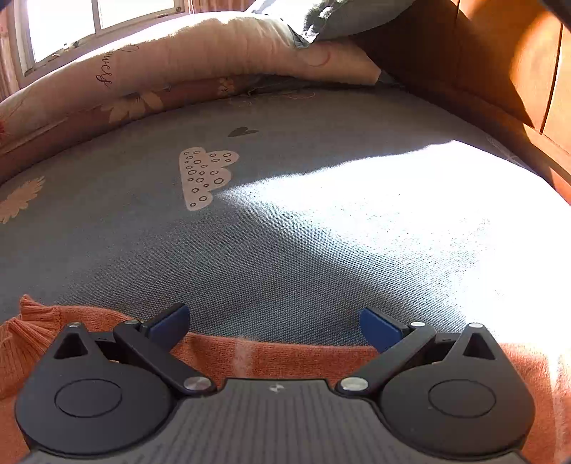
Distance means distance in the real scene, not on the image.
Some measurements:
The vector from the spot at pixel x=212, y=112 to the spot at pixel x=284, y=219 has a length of 34.0cm.
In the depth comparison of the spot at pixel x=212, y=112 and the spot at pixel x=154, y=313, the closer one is the spot at pixel x=154, y=313.
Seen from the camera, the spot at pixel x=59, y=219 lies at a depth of 24.6cm.
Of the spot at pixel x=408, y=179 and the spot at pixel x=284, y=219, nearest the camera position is the spot at pixel x=284, y=219.
